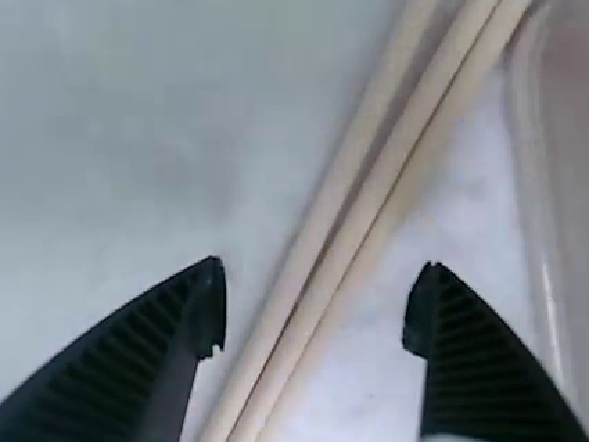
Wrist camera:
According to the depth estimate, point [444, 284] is 5 in from the camera.
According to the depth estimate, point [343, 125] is 5 in from the camera.
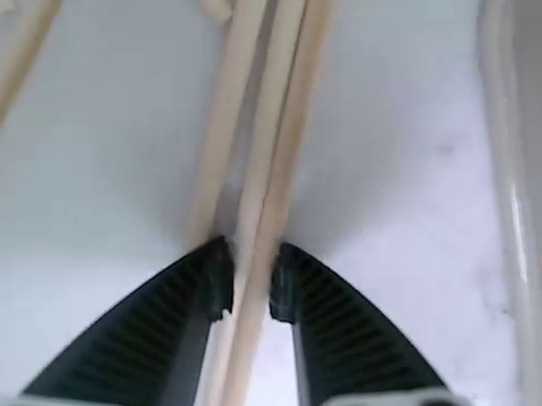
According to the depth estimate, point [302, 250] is 5 in from the camera.
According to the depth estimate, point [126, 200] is 5 in from the camera.
